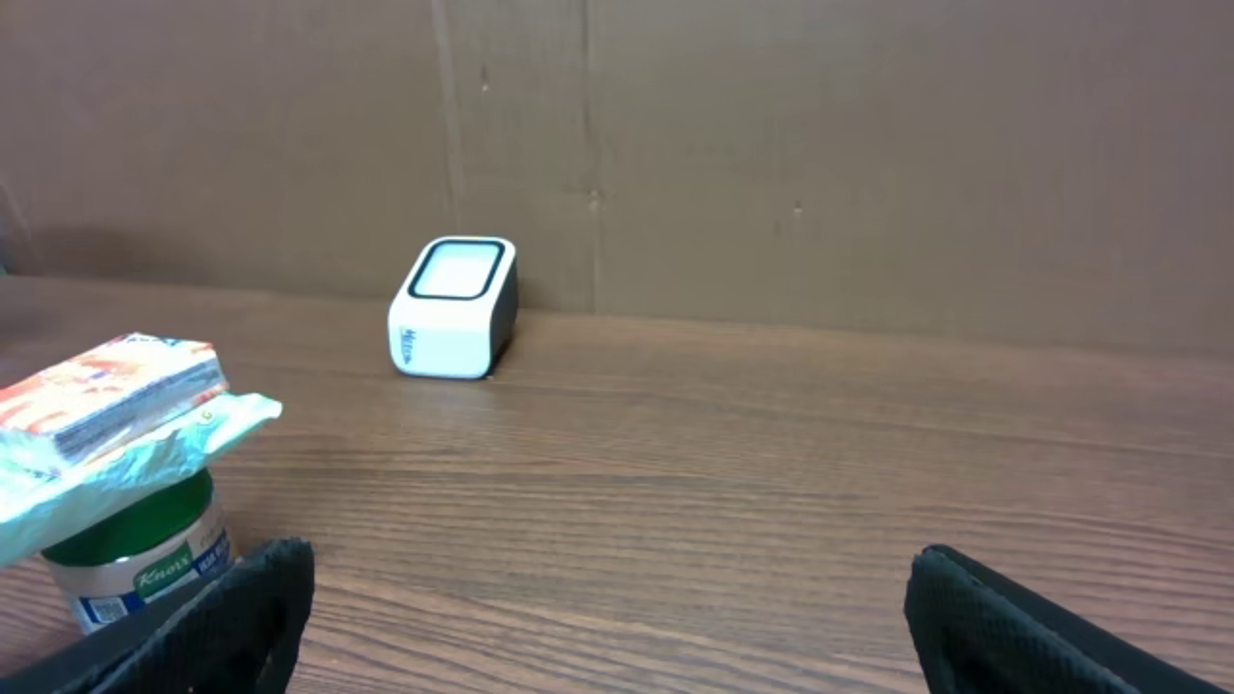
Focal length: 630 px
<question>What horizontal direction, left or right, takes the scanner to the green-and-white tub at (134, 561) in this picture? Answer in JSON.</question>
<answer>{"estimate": "left"}</answer>
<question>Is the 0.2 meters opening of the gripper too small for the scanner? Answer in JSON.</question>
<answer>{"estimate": false}</answer>
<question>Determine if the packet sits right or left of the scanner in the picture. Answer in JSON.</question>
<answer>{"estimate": "left"}</answer>
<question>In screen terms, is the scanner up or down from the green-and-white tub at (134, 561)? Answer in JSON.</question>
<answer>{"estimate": "up"}</answer>
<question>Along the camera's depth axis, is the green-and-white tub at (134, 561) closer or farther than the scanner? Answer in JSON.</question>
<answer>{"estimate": "closer"}</answer>
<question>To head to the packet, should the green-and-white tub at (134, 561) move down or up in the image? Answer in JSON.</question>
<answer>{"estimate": "up"}</answer>
